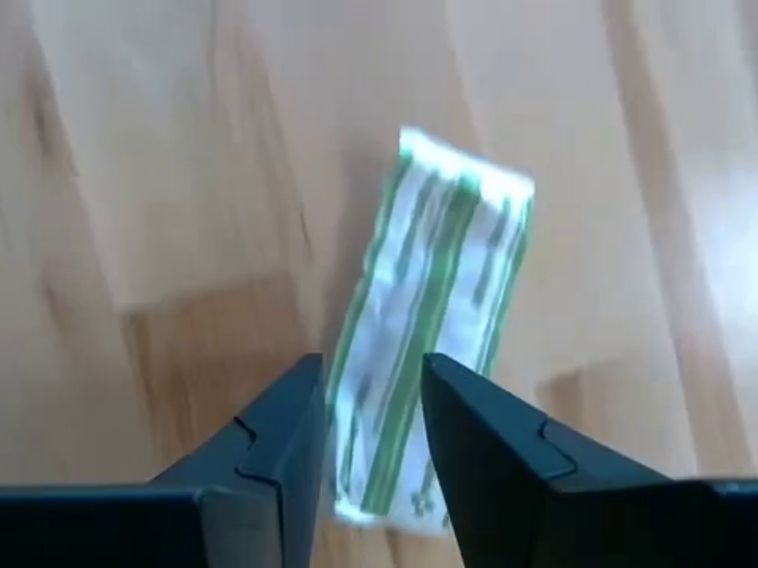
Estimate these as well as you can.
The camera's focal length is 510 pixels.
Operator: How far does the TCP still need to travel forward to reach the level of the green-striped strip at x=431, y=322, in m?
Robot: 0.013 m
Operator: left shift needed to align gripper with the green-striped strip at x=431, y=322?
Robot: no
